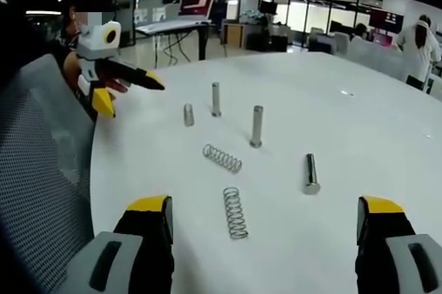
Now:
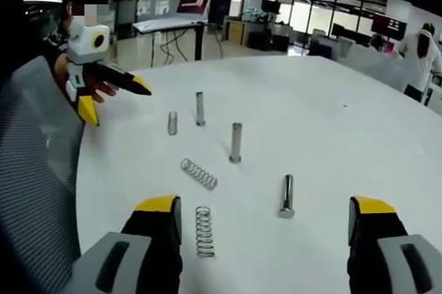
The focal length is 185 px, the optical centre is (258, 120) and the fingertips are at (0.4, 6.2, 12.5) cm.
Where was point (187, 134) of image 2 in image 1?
[203, 125]
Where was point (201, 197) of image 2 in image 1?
[226, 180]
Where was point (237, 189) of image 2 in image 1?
[261, 170]
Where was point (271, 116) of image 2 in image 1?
[284, 105]
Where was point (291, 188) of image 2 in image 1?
[313, 165]
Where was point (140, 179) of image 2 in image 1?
[160, 169]
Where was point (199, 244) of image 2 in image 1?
[231, 226]
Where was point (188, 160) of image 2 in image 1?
[210, 146]
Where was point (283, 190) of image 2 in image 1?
[306, 167]
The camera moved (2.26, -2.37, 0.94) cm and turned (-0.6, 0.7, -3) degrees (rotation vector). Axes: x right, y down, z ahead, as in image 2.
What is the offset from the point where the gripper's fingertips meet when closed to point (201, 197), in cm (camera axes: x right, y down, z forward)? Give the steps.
Match in image 1: (226, 180)
Lens distortion: too large to triangulate
Estimated depth ~ 18.8 cm
Right of the camera ~ -6.5 cm
Down from the camera ~ 8.8 cm
Offset = (right, down, depth) - fingertips = (-6.5, 8.8, 18.8) - (0.4, 6.2, 12.5) = (-6.9, 2.6, 6.3) cm
Would the fingertips close on that exact spot? no
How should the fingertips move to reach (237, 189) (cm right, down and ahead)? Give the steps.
Match in image 1: (261, 170)
Lens distortion: too large to triangulate
Estimated depth ~ 20.8 cm
Right of the camera ~ -2.5 cm
Down from the camera ~ 8.2 cm
Offset = (right, down, depth) - fingertips = (-2.5, 8.2, 20.8) - (0.4, 6.2, 12.5) = (-2.9, 2.0, 8.3) cm
Would the fingertips close on that exact spot? no
